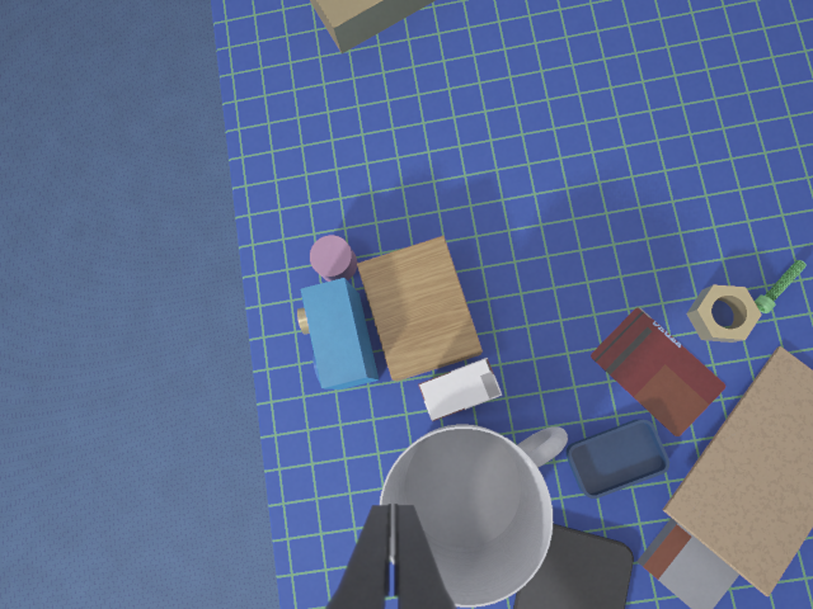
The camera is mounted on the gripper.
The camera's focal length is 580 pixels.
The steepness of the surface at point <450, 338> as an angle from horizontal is 0 deg.
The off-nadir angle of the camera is 10 deg.
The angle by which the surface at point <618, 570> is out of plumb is 90 deg.
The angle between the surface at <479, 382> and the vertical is 90 deg.
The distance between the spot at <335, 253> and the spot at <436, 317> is 9.3 centimetres.
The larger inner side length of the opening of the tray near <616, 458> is 6.1 centimetres.
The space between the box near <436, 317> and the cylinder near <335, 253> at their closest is 0.8 centimetres.
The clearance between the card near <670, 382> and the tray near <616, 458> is 0.7 centimetres.
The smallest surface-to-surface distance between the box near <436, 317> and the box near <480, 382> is 0.8 centimetres.
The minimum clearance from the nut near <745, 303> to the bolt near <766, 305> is 0.7 centimetres.
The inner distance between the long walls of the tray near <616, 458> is 3.6 centimetres.
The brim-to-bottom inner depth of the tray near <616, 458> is 0.9 centimetres.
